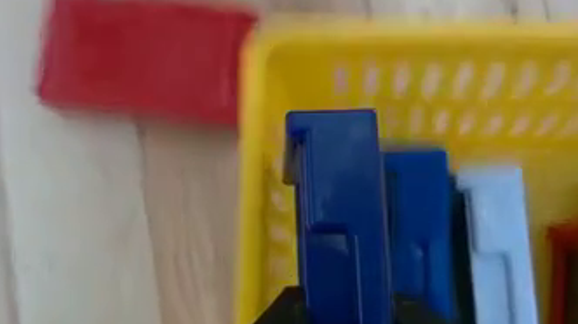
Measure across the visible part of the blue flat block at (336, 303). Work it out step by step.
Physical size ≈ 1.4 cm
Endpoints: (304, 305), (393, 300)
Apparent size = sqrt((393 - 304)^2 + (305 - 300)^2) = 89 px
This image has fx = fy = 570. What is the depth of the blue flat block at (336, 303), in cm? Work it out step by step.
Distance = focal length * physical size / apparent size = 570 * 1.4 / 89 = 9.0 cm
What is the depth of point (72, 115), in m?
0.177
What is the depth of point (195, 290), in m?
0.170
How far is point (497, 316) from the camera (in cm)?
12.9
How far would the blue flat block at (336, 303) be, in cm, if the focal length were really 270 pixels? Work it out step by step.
Distance = focal length * physical size / apparent size = 270 * 1.4 / 89 = 4.2 cm
